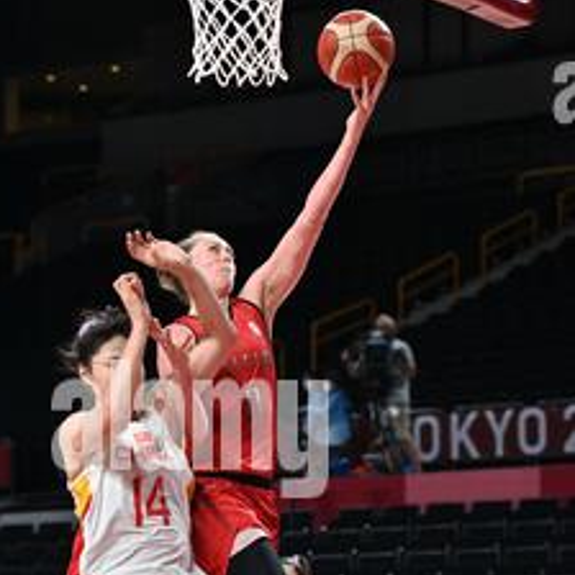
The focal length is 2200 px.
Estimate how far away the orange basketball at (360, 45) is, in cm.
827.3
